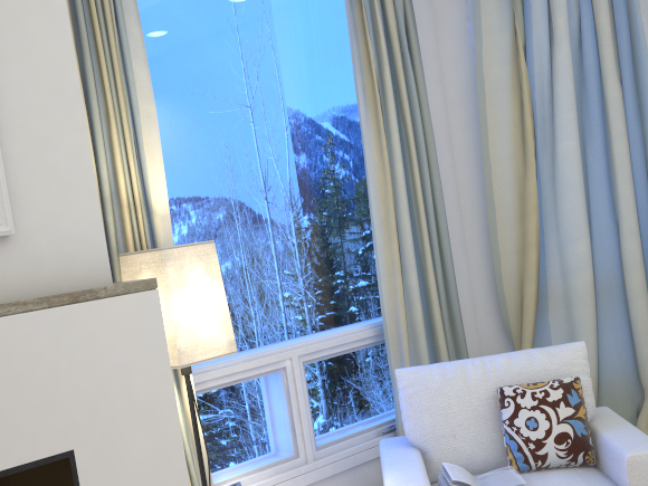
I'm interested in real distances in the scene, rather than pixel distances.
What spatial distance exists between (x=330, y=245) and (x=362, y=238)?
17cm

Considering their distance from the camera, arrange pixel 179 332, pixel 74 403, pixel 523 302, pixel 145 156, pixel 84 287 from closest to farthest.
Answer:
pixel 74 403 < pixel 84 287 < pixel 179 332 < pixel 145 156 < pixel 523 302

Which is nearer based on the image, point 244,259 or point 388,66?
point 244,259

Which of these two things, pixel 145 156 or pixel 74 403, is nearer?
pixel 74 403

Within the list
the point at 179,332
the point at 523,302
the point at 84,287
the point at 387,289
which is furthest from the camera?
the point at 523,302

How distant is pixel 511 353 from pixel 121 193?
52.5 inches

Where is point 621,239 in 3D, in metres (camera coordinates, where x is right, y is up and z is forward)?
(1.18, 0.01, 3.87)

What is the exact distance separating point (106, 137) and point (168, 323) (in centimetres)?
62

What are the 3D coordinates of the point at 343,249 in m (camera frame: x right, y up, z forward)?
(0.07, -0.03, 3.67)

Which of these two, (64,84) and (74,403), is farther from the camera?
(64,84)

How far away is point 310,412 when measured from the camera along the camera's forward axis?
3.40 m

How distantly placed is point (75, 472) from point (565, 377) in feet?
5.29

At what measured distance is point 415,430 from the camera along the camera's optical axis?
3140 millimetres

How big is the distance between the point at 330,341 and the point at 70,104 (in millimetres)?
1397

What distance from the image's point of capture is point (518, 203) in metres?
3.94

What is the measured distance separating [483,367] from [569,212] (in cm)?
100

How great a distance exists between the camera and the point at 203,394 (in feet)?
10.2

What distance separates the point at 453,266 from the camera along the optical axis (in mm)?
3833

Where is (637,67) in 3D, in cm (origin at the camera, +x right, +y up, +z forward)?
(123, 69, 387)

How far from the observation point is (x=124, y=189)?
288cm

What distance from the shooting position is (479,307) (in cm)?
405

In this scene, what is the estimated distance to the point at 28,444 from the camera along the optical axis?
7.12ft

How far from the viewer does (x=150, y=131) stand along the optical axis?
2935 millimetres
